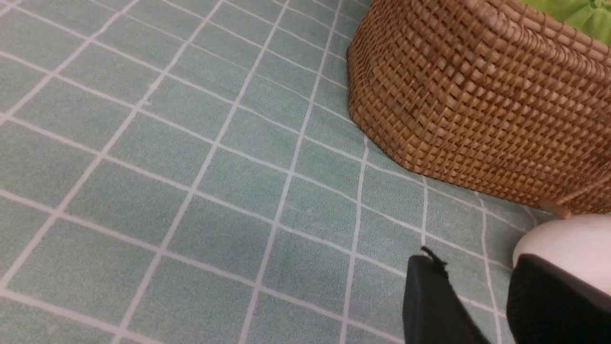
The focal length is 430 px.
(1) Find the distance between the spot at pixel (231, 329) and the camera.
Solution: 19.2 cm
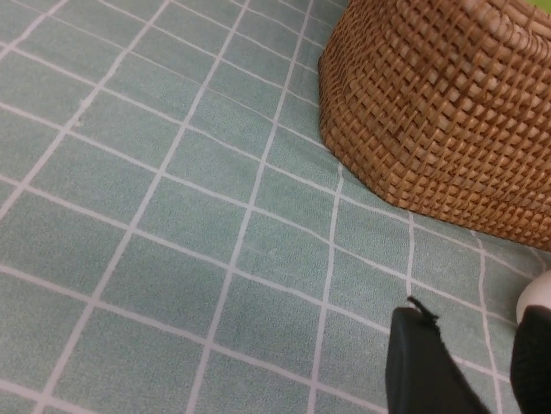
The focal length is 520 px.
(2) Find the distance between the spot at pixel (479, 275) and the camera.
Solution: 30.6 cm
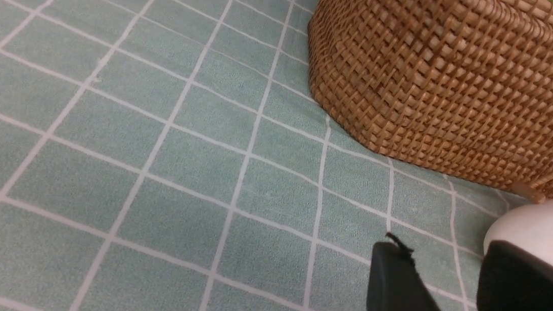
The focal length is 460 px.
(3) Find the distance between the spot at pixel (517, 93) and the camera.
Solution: 28.0 cm
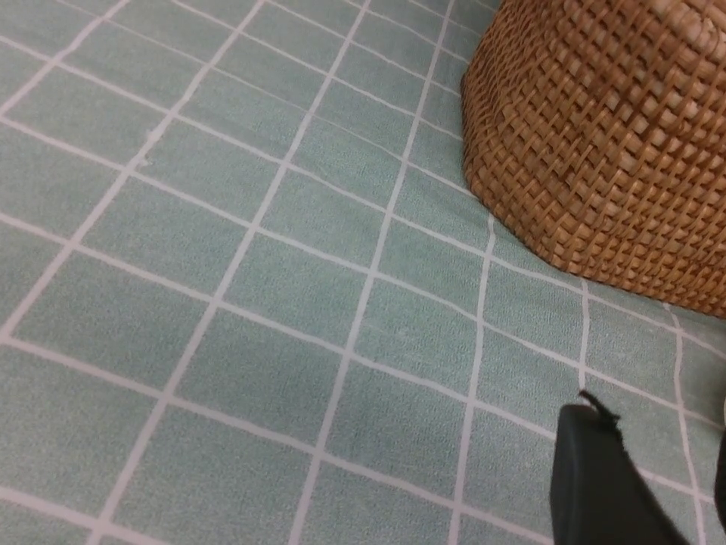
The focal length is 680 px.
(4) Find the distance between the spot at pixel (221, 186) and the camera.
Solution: 27.1 cm
